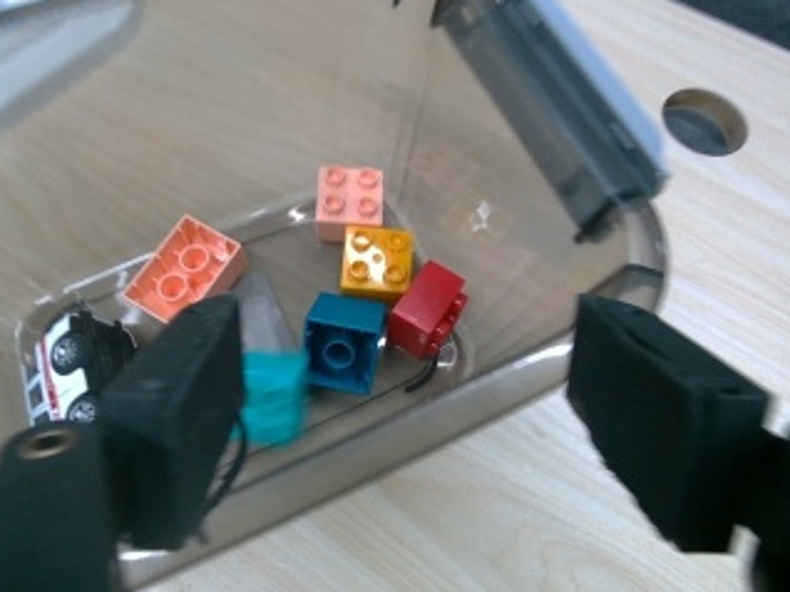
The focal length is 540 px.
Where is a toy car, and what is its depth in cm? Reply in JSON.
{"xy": [70, 361], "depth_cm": 20.6}
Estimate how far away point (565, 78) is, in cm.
16.2
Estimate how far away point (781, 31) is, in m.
1.213
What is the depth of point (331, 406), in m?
0.245
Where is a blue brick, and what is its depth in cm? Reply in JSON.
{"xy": [344, 344], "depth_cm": 23.6}
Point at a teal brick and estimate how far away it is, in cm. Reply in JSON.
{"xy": [272, 396], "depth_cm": 22.1}
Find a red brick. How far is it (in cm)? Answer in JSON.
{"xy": [428, 309], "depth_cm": 22.8}
